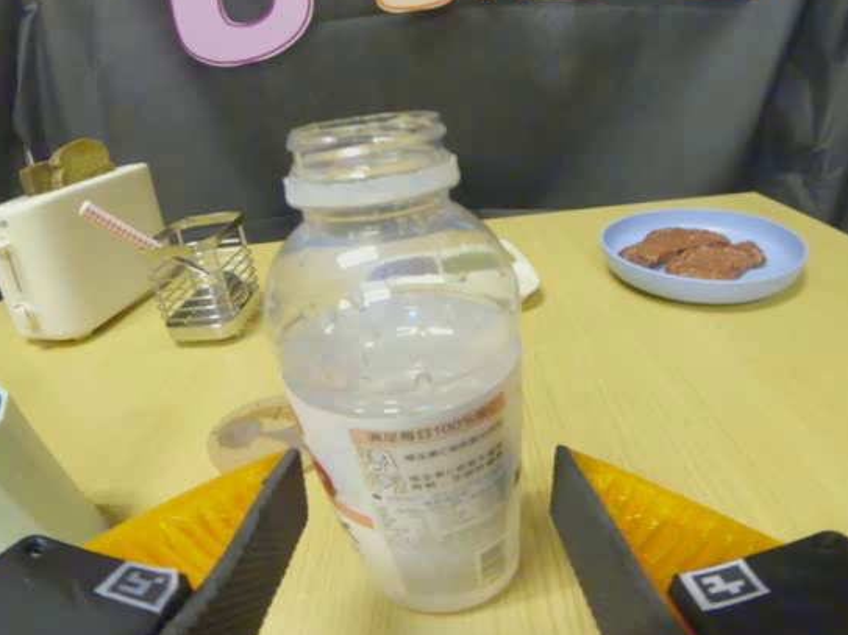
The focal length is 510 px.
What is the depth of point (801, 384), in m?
0.24
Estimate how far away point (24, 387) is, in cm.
33.3
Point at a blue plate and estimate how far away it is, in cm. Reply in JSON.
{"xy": [742, 228], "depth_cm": 43.9}
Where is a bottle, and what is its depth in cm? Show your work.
Position in the image: (389, 278)
Edge pixels: (281, 364), (519, 360)
Span in pixels = sqrt((519 - 281)^2 + (364 - 360)^2) = 238 px
Physical span ≈ 5.4 cm
Distance from the camera = focal length * physical span / span in pixels = 510 * 5.4 / 238 = 11.6 cm
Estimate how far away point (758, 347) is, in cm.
28.2
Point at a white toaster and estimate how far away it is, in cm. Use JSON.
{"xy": [69, 270], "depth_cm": 39.4}
